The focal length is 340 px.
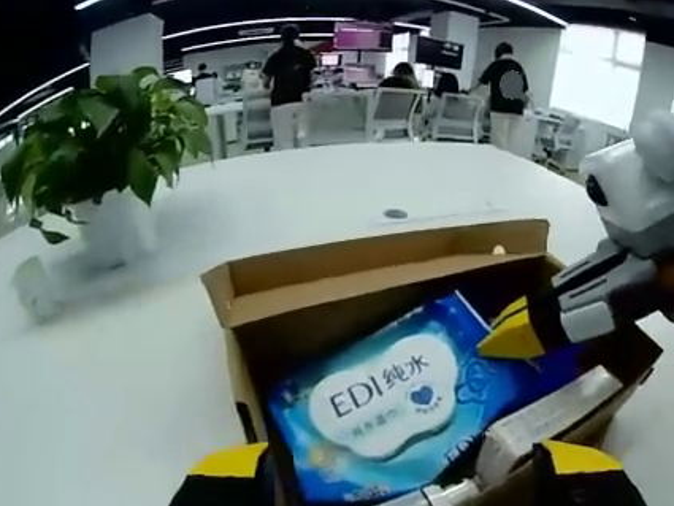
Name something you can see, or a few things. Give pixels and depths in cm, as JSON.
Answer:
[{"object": "blue soft pack", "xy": [398, 398], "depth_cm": 20.1}]

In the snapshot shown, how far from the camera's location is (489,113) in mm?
3262

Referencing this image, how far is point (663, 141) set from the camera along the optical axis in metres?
0.10

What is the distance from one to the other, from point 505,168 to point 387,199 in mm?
483

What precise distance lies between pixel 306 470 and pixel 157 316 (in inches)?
11.06

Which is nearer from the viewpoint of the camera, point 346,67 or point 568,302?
point 568,302

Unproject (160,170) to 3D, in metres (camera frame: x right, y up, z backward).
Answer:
(-0.254, 0.122, -0.422)

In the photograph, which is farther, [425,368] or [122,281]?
[122,281]

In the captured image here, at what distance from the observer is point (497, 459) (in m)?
0.15

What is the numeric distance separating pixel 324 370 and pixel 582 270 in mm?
196

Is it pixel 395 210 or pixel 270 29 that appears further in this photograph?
pixel 270 29

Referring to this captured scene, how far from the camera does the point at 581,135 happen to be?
3.85 m

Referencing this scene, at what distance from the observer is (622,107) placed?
3326 millimetres

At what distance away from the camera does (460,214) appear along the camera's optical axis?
576 millimetres

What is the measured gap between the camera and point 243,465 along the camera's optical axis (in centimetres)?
8.4

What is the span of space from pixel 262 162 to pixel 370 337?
783 millimetres

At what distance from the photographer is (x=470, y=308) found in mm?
237

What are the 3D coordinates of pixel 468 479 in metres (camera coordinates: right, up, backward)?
(0.079, -0.145, -0.166)
